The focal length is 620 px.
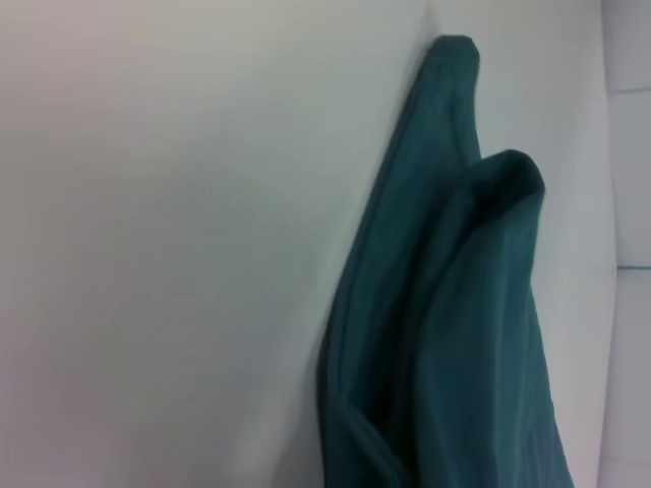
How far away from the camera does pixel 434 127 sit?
253 mm

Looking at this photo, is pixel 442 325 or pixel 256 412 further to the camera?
pixel 442 325

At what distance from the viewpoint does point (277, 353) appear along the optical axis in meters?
0.156

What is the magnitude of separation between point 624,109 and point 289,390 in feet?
3.004

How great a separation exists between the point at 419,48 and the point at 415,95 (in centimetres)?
2.0

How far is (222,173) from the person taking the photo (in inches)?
5.34

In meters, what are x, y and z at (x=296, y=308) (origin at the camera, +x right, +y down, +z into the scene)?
(-0.006, 0.016, 0.164)

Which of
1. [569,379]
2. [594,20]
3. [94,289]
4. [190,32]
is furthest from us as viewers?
[594,20]

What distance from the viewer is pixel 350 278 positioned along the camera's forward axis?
0.192m

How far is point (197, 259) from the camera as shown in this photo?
12.9cm

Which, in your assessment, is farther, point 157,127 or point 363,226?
point 363,226

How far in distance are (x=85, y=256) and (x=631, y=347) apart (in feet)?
3.523

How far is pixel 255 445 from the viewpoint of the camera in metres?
0.149

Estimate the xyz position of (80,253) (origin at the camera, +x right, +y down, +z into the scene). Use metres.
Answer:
(-0.039, 0.001, 0.104)

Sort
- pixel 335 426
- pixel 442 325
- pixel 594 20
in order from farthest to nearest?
pixel 594 20 → pixel 442 325 → pixel 335 426

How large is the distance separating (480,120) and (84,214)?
25.4 centimetres

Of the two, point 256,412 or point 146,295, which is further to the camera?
point 256,412

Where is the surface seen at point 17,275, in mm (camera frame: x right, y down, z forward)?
(-45, 4, 94)

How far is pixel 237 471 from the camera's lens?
0.468 feet

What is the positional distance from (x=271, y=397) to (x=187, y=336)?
0.036 metres

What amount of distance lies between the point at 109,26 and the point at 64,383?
0.201 feet

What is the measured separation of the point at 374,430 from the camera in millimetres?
199

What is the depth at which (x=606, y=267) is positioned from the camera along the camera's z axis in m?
0.952
